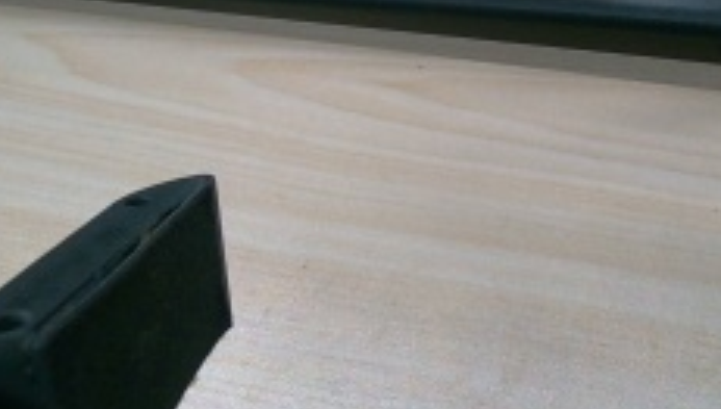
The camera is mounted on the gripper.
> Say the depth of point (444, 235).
15.3 cm
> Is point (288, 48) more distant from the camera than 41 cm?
no
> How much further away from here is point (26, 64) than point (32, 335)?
17.5 cm
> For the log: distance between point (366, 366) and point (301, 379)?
1.3 cm
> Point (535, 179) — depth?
15.8 cm
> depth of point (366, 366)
13.6 cm
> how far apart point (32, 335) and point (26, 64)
20.1 cm
